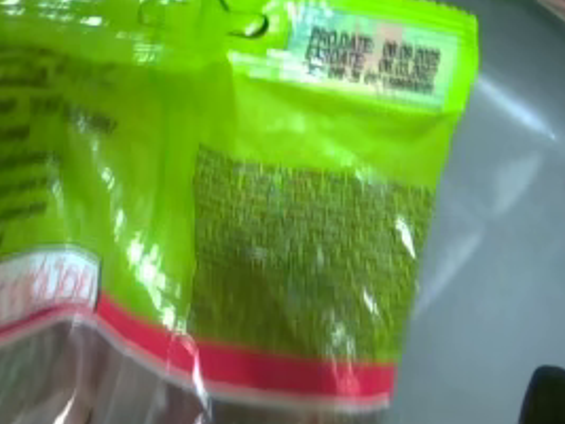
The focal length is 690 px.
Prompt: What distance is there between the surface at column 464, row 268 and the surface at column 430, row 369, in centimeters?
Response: Best guess: 2.8 centimeters.

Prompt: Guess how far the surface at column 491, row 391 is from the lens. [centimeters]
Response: Roughly 19.6 centimeters.

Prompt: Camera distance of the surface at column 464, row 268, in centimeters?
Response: Around 19.4 centimeters.

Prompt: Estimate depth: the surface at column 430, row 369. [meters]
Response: 0.195 meters, roughly.

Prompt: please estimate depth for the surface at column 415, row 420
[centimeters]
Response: I'd estimate 19.5 centimeters.

